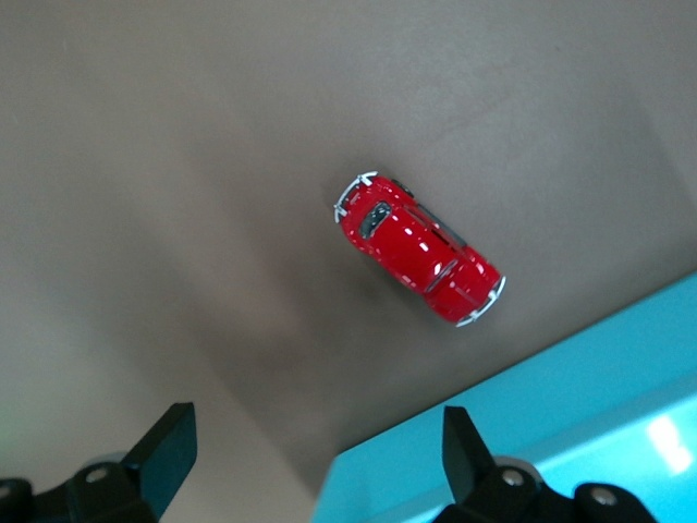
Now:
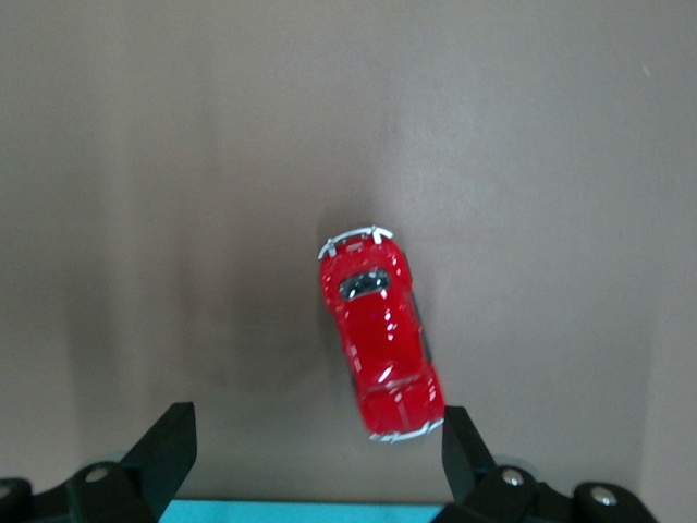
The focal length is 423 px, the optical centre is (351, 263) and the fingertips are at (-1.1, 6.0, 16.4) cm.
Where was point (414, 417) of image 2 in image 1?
[476, 293]
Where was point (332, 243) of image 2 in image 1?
[339, 206]
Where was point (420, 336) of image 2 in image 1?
[443, 230]
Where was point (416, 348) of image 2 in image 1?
[442, 241]
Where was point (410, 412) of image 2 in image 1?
[469, 291]
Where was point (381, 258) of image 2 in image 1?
[377, 194]
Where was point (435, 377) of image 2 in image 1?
[476, 254]
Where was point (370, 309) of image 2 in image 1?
[392, 235]
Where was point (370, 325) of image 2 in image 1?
[399, 246]
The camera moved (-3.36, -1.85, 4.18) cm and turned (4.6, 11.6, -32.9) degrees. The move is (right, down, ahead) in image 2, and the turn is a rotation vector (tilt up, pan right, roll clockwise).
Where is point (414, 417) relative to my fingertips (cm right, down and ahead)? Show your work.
Match in image 1: (476, 293)
Lens distortion: small
Without the rotation = (476, 293) rotated by (-4.6, -11.6, 32.9) degrees = (348, 363)
Disparity in x = 348 - 414 = -66 px
Pixels from centre = 348 - 351 = -3 px
Depth = (focal length · move right - pixels from centre · move ahead) / disparity = (423 · (-3.36) - (-3) · 4.18) / (-66) = (-1421.28 - (-12.54)) / (-66) = -1408.74 / (-66) = 21.3 cm
Right of the camera = (x - centre x) · depth / focal length = (414 - 351) · 21.3 / 423 = 3.2 cm
Down from the camera = (y - centre y) · depth / focal length = (417 - 263) · 21.3 / 423 = 7.8 cm
Offset = (right, down, depth) - fingertips = (3.2, 7.8, 21.3) - (-1.1, 6.0, 16.4) = (4.3, 1.8, 4.9) cm
Between the fingers? no
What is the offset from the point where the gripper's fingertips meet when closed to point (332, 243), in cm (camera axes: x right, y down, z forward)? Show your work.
Match in image 1: (339, 206)
Lens distortion: small
Without the rotation = (339, 206) rotated by (-4.6, -11.6, 32.9) degrees = (281, 216)
Disparity in x = 281 - 332 = -51 px
Pixels from centre = 281 - 351 = -70 px
Depth = (focal length · move right - pixels from centre · move ahead) / disparity = (423 · (-3.36) - (-70) · 4.18) / (-51) = (-1421.28 - (-292.6)) / (-51) = -1128.68 / (-51) = 22.1 cm
Right of the camera = (x - centre x) · depth / focal length = (332 - 351) · 22.1 / 423 = -1.0 cm
Down from the camera = (y - centre y) · depth / focal length = (243 - 263) · 22.1 / 423 = -1.0 cm
Offset = (right, down, depth) - fingertips = (-1.0, -1.0, 22.1) - (-1.1, 6.0, 16.4) = (0.1, -7.0, 5.7) cm
Between the fingers? no
